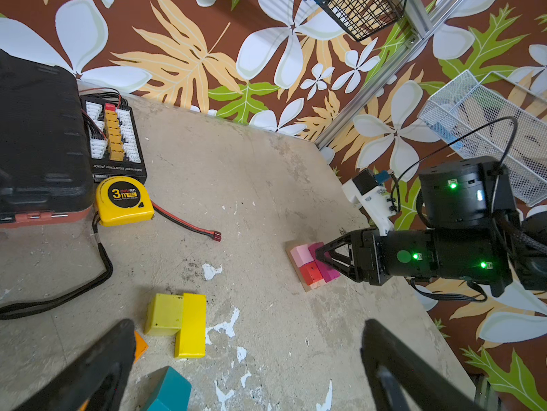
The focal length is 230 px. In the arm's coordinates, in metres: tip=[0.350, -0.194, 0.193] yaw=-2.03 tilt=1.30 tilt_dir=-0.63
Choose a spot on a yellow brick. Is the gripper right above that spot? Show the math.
Yellow brick: pixel (162, 323)
Going straight down, the gripper lands at: (138, 398)
Offset right in the picture ~ -0.001 m
Offset up in the picture ~ 0.050 m
Picture right, in the arm's axes = (cos(yaw), sin(yaw)) = (cos(-2.03), sin(-2.03)) = (-0.443, -0.896)
Picture up, in the arm's axes = (-sin(yaw), cos(yaw)) = (0.896, -0.443)
Move = offset right * picture right + offset up * picture up = -0.001 * (-0.443, -0.896) + 0.050 * (0.896, -0.443) = (0.045, -0.021) m
Target = tip + move = (0.350, -0.194) + (0.045, -0.021) = (0.395, -0.215) m
Length of the move = sqrt(0.045**2 + (-0.021)**2) = 0.050 m
Lined up (within 0.02 m)? 0.050 >= 0.02, so no
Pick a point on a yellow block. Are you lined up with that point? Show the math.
Yellow block: pixel (189, 341)
Going straight down, the gripper lands at: (138, 398)
Offset right in the picture ~ 0.033 m
Offset up in the picture ~ 0.043 m
Picture right, in the arm's axes = (cos(yaw), sin(yaw)) = (cos(-2.03), sin(-2.03)) = (-0.443, -0.896)
Picture up, in the arm's axes = (-sin(yaw), cos(yaw)) = (0.896, -0.443)
Move = offset right * picture right + offset up * picture up = 0.033 * (-0.443, -0.896) + 0.043 * (0.896, -0.443) = (0.024, -0.049) m
Target = tip + move = (0.350, -0.194) + (0.024, -0.049) = (0.374, -0.243) m
Length of the move = sqrt(0.024**2 + (-0.049)**2) = 0.055 m
Lined up (within 0.02 m)? 0.055 >= 0.02, so no
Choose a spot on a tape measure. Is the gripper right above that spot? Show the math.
Tape measure: pixel (123, 201)
Going straight down, the gripper lands at: (138, 398)
Offset right in the picture ~ -0.076 m
Offset up in the picture ~ 0.161 m
Picture right, in the arm's axes = (cos(yaw), sin(yaw)) = (cos(-2.03), sin(-2.03)) = (-0.443, -0.896)
Picture up, in the arm's axes = (-sin(yaw), cos(yaw)) = (0.896, -0.443)
Move = offset right * picture right + offset up * picture up = -0.076 * (-0.443, -0.896) + 0.161 * (0.896, -0.443) = (0.178, -0.003) m
Target = tip + move = (0.350, -0.194) + (0.178, -0.003) = (0.528, -0.197) m
Length of the move = sqrt(0.178**2 + (-0.003)**2) = 0.178 m
Lined up (within 0.02 m)? 0.178 >= 0.02, so no
